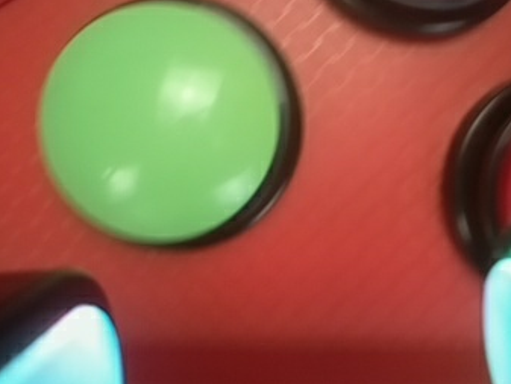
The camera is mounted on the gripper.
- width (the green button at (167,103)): 7.0 centimetres.
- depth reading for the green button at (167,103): 14.0 centimetres.
